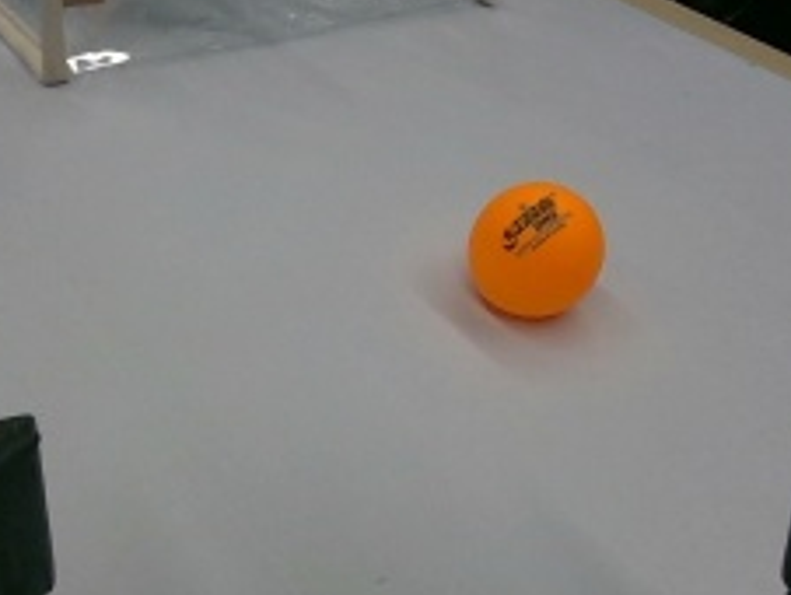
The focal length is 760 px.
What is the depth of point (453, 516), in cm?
18.3
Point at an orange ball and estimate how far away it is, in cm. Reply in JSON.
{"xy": [537, 246], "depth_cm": 21.2}
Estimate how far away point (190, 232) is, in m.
0.25
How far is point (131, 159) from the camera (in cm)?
27.1
